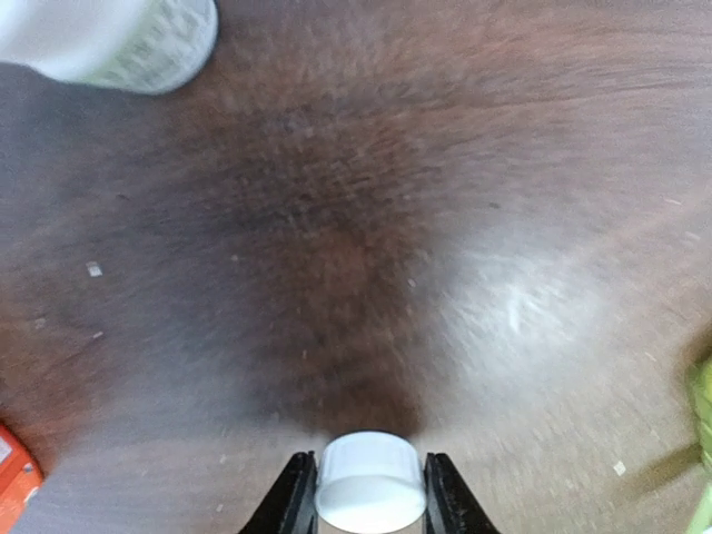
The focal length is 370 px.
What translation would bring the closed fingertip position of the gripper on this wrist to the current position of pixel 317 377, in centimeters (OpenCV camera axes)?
(-1.4, -2.6, 0.4)

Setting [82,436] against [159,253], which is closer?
[159,253]

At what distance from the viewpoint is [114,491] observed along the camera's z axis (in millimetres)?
123

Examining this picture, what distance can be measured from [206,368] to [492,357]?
78 mm

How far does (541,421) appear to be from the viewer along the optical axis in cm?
10.2

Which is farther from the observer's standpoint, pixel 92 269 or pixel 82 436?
pixel 82 436

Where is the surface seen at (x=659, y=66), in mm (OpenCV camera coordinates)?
(76, -55, 66)

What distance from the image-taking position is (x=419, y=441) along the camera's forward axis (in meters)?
0.104

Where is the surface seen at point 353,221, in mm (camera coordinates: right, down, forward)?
(-3, -12, 83)

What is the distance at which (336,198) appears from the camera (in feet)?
0.265

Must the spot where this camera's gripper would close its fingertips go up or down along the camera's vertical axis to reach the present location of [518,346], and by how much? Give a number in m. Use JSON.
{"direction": "up", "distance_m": 0.035}

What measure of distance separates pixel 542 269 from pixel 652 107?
5.4cm

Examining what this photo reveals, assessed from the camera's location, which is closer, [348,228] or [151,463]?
[348,228]

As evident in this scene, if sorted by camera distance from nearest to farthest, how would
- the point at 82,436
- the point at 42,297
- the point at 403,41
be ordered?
the point at 403,41
the point at 42,297
the point at 82,436

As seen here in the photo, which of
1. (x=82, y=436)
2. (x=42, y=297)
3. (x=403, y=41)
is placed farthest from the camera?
(x=82, y=436)

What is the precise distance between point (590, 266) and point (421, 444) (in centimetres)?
7.0

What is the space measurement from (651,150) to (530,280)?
49 millimetres

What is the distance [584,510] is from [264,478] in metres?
0.133

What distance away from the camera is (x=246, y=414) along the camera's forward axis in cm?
10.2

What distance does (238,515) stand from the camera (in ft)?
0.399

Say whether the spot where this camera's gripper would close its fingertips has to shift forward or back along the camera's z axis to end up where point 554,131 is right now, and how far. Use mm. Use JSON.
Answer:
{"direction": "back", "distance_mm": 19}

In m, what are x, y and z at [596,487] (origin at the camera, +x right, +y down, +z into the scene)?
(0.094, 0.085, 0.116)

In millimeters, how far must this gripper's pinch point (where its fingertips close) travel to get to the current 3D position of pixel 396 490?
15

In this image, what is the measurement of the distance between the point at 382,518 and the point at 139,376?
8.2cm

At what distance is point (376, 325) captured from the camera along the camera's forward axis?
0.091 metres

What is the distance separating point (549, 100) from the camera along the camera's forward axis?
0.072 metres

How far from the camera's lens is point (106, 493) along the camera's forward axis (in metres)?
0.125
